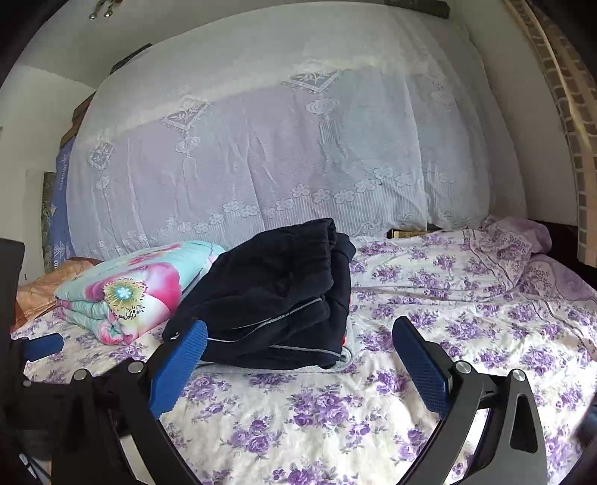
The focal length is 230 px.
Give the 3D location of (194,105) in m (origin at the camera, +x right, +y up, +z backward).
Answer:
(-0.362, 0.511, -0.602)

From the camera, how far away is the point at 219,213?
2.179 ft

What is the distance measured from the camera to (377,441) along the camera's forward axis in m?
0.148

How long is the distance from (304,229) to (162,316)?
0.335 meters

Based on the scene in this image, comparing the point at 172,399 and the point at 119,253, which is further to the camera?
the point at 119,253

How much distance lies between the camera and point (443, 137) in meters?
0.497

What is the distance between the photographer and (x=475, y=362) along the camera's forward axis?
21.0 cm

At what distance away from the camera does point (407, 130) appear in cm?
50.7

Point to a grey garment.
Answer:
(346, 356)

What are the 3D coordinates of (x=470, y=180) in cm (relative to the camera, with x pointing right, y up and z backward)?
(49.4, 21.4, -50.4)

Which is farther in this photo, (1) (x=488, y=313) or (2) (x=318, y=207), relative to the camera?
(2) (x=318, y=207)

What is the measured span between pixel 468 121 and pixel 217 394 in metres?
0.890

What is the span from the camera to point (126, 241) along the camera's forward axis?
0.716m

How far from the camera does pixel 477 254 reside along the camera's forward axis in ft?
1.518

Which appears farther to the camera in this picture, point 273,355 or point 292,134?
point 292,134

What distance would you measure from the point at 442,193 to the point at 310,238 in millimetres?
478

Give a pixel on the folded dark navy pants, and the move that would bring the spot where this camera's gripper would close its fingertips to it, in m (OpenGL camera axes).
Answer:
(276,294), offset (-0.026, -0.006, -0.108)

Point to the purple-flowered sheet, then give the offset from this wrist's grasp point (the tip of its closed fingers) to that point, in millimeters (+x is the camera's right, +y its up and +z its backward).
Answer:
(466, 299), offset (334, -53, -237)

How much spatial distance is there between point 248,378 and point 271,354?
0.223 ft

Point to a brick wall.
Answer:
(574, 112)

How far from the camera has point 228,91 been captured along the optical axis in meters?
0.591
